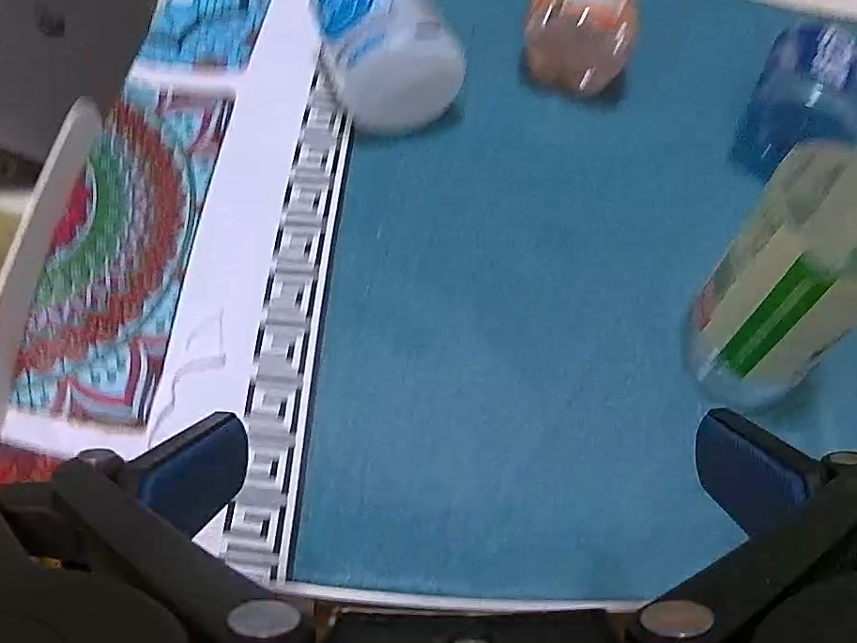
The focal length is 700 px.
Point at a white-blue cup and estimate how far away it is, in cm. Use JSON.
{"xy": [388, 56], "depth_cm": 29.7}
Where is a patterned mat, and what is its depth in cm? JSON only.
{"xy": [111, 227], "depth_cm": 28.7}
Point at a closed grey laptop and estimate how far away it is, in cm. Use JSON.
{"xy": [25, 49], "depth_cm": 50.3}
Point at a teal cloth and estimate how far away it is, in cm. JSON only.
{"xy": [514, 264], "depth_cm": 31.2}
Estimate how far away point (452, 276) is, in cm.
30.4
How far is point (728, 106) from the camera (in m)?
0.39
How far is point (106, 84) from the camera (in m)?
0.56
